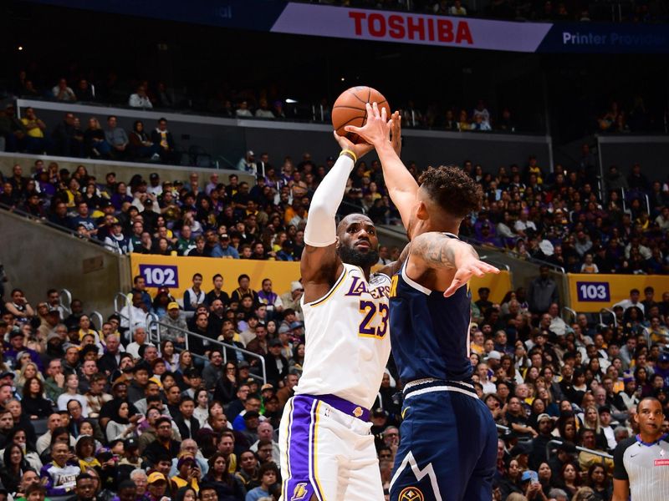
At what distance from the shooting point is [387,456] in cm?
1132

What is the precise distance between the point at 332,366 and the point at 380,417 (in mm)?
7238

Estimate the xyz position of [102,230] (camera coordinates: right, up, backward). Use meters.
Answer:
(-3.75, 0.32, -16.86)

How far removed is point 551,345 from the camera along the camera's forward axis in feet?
58.2

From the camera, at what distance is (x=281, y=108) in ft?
84.3

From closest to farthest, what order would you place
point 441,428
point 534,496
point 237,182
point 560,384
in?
point 441,428, point 534,496, point 560,384, point 237,182

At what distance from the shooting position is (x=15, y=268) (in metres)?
17.7

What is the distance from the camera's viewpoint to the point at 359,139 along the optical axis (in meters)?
5.93

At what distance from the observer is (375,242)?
20.0ft

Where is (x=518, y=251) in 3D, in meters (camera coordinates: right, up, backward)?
(3.80, -0.03, -21.47)

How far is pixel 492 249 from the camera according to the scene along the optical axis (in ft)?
70.1

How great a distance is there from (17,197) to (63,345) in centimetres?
524

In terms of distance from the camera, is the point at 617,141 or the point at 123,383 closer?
the point at 123,383

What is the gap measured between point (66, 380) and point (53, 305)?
2.65 meters

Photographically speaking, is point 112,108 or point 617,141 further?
point 617,141

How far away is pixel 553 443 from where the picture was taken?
1345 centimetres

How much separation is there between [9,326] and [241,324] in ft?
11.3

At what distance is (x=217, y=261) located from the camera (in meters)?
17.5

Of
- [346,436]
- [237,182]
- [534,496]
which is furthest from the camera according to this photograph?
[237,182]

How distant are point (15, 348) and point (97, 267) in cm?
422

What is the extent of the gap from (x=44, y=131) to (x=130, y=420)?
36.6 feet

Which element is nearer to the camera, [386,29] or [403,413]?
[403,413]

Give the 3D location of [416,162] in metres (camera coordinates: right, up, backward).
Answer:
(2.08, 2.25, -26.55)
